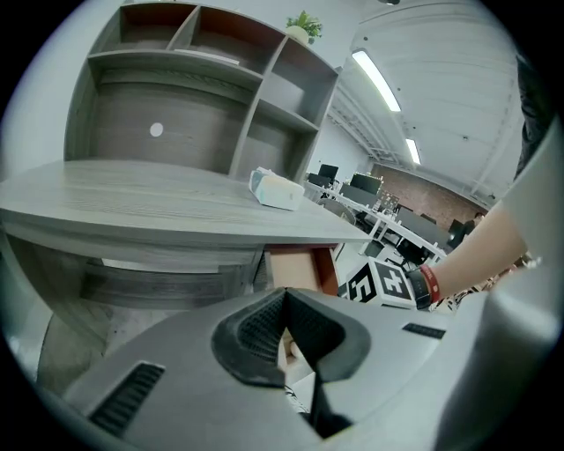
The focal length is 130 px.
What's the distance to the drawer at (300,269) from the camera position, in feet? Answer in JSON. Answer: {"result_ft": 1.0}
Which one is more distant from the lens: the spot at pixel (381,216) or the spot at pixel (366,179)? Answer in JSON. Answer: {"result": "spot at pixel (366,179)"}
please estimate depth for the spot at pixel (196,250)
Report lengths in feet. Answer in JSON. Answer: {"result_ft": 0.5}
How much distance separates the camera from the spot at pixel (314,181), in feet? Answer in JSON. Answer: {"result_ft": 10.8}
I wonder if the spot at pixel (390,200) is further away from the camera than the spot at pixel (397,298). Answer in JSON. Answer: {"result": true}
